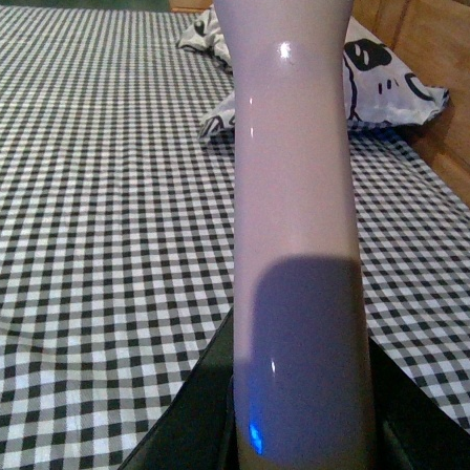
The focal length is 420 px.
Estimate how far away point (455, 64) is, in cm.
67.5
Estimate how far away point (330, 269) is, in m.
0.073
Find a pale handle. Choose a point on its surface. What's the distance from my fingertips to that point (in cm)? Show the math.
Where the fingertips would meet: at (282, 316), depth ≈ 10.0 cm
Pale handle: at (292, 176), depth ≈ 7.9 cm
Forward = object depth - fingertip depth = 7.9 - 10.0 = -2.1 cm
Right of the fingertips ≈ 0.0 cm
Down from the fingertips ≈ -3.1 cm
Total distance = √(forward² + right² + down²) = √((-2.1)² + 0.0² + (-3.1)²) = 3.7 cm
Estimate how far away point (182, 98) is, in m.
0.868
